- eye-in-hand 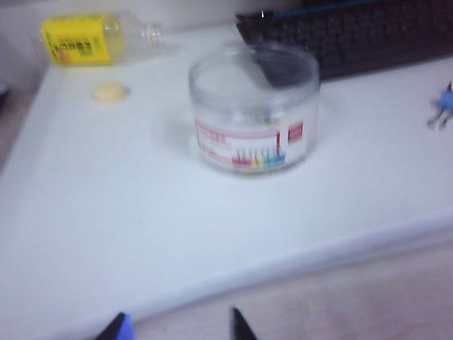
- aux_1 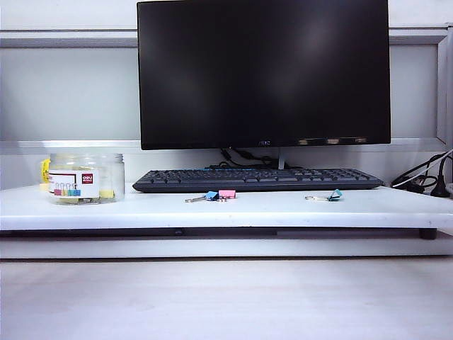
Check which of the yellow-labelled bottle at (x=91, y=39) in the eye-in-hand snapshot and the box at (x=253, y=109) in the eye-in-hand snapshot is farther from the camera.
yellow-labelled bottle
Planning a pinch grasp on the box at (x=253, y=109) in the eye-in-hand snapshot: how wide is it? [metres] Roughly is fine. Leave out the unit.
0.09
